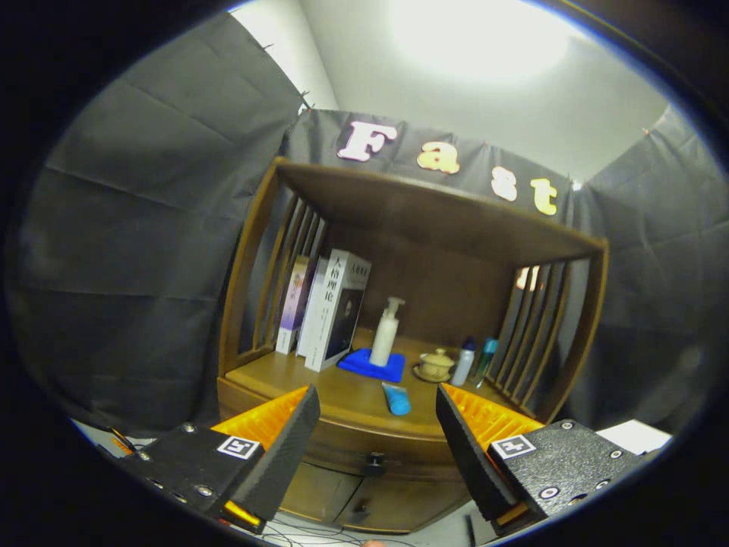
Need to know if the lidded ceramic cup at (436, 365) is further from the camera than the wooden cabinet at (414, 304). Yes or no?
no
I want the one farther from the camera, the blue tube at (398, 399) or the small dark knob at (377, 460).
the blue tube
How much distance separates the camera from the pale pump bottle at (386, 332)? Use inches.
20.8 in
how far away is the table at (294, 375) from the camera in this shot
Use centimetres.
40.0 cm
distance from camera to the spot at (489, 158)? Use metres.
1.167 m
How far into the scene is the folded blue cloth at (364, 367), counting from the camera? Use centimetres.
48.5 cm
